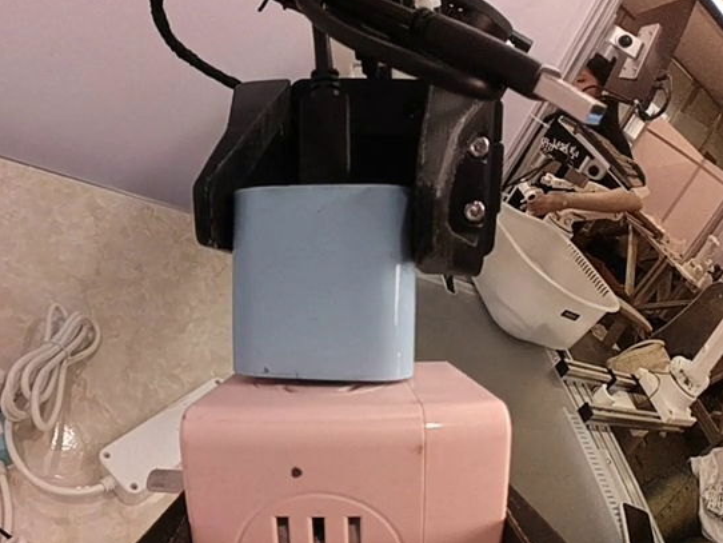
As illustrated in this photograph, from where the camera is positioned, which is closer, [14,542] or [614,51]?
[14,542]

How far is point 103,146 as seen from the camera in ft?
2.297

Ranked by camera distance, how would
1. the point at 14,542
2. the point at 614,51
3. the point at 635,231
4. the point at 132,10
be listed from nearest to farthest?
the point at 14,542, the point at 132,10, the point at 614,51, the point at 635,231

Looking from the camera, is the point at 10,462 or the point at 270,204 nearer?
the point at 270,204

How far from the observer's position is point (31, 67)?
59.2 centimetres

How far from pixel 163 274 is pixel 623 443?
86.2 centimetres

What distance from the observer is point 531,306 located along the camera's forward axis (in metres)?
0.822

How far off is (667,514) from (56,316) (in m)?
1.067

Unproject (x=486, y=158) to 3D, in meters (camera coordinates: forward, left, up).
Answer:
(0.140, -0.039, 0.035)

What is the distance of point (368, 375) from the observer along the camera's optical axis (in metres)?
0.093

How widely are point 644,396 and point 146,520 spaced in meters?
0.980

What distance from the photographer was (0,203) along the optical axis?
1.715ft

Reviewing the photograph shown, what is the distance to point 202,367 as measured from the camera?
1.632 feet

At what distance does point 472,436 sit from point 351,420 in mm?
21

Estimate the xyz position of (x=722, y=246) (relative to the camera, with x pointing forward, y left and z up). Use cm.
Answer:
(287.1, -275.8, 19.3)

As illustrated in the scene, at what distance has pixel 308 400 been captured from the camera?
0.268 ft

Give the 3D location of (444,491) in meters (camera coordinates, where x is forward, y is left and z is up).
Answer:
(0.074, -0.015, -0.037)

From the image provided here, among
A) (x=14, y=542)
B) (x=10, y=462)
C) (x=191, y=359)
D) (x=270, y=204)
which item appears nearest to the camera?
(x=270, y=204)

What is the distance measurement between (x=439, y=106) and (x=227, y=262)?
0.600 meters

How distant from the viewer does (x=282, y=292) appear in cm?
9.6

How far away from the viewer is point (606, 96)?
2.411 ft

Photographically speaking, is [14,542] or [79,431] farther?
[79,431]

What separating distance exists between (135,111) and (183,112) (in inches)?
3.26
